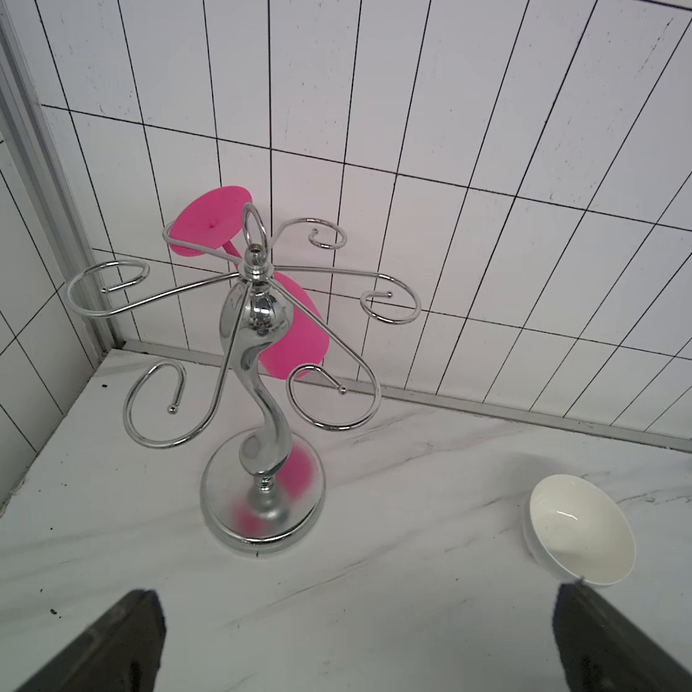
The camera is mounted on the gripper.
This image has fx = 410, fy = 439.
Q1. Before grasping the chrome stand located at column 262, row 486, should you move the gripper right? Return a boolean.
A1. false

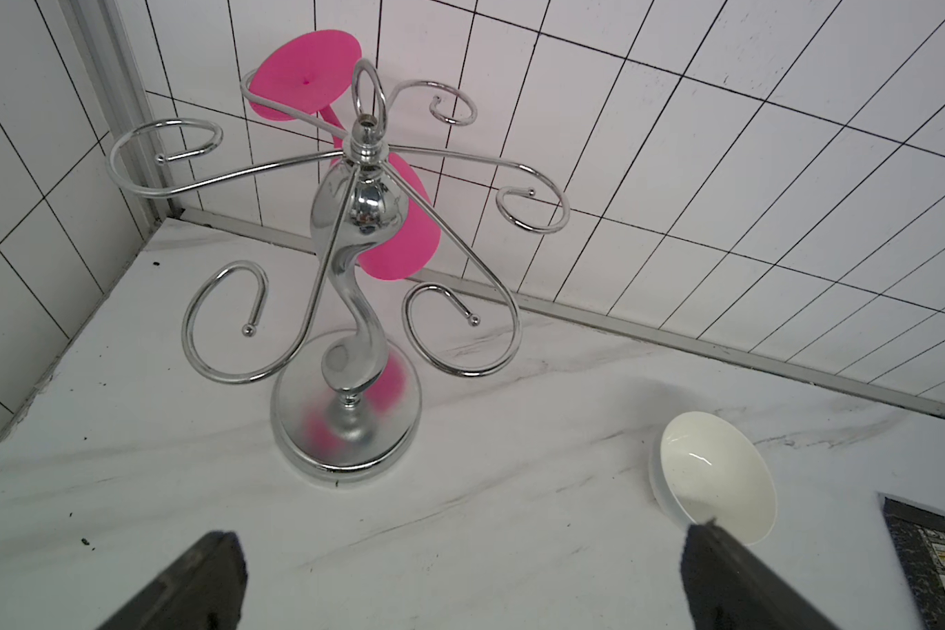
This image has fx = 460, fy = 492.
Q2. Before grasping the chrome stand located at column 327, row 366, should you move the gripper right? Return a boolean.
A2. false

